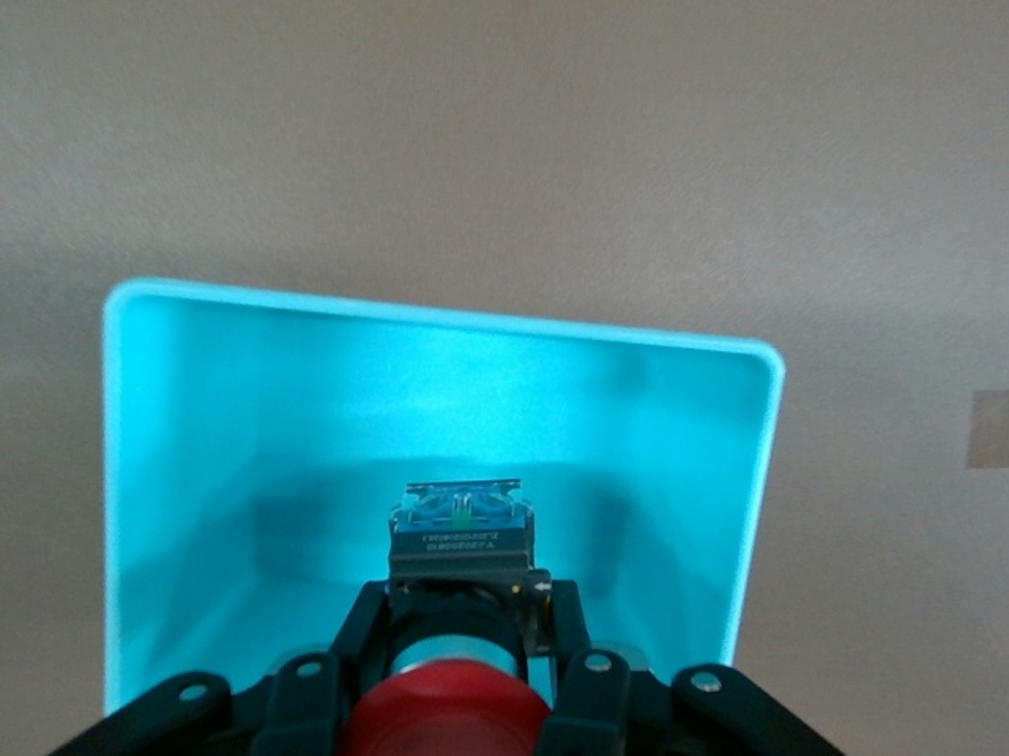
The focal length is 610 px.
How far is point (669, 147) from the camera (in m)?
0.19
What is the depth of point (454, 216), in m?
0.19
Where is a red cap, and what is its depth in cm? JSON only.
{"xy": [445, 718], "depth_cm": 9.8}
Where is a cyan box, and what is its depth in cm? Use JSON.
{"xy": [158, 471], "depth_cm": 14.3}
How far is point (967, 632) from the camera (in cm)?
23.4
